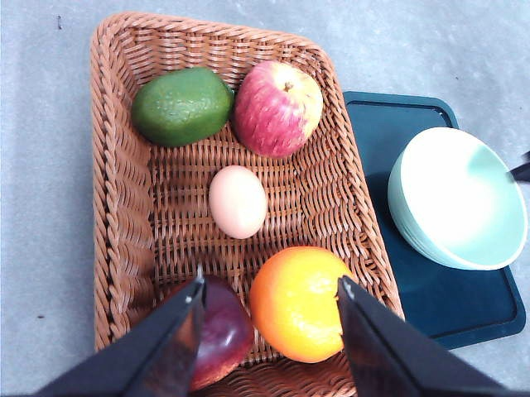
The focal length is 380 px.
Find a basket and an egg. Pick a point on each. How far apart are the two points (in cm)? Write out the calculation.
Basket: pixel (122, 208), depth ≈ 23.9 cm
Egg: pixel (238, 201), depth ≈ 27.7 cm
Gap in the image plane ≈ 6.9 cm
Depth gap = 27.7 − 23.9 = 3.8 cm
Total distance = √(gap in the image plane² + depth gap²) = √(6.9² + 3.8²) = 7.9 cm
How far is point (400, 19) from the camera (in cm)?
51.5
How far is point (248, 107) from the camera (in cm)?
29.2
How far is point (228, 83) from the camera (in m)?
0.351
